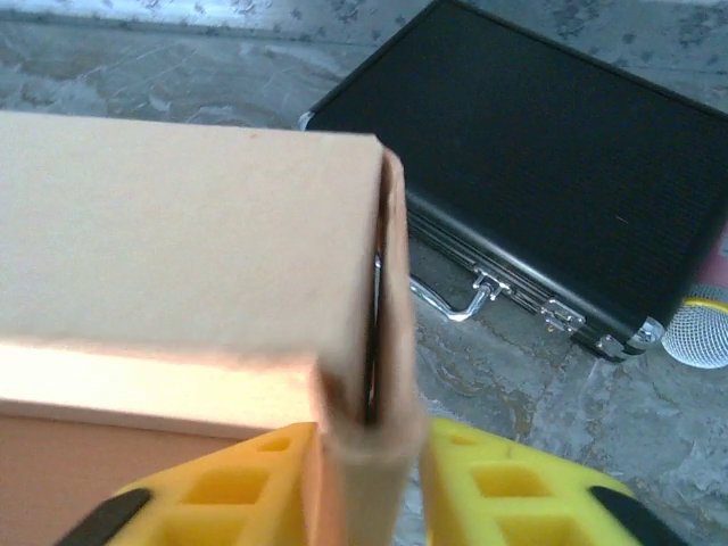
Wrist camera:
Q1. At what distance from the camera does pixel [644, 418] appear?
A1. 11.7 in

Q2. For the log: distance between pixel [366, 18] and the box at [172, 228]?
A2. 17.9 in

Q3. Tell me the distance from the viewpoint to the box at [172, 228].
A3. 4.4 in

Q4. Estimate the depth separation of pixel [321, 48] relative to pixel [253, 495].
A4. 16.2 in

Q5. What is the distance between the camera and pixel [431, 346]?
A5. 12.9 in

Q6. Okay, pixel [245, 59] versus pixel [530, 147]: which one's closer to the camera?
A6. pixel [530, 147]

